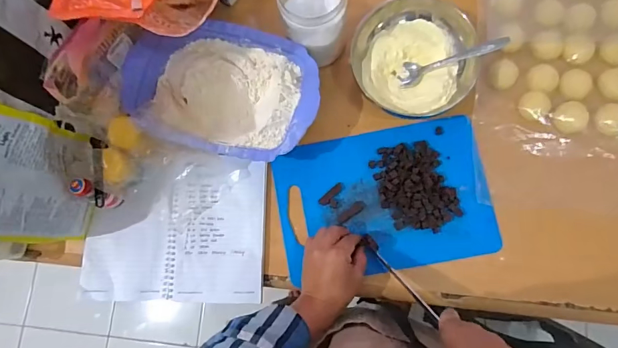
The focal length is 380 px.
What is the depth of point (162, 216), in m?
0.545
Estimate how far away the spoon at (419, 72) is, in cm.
53.5
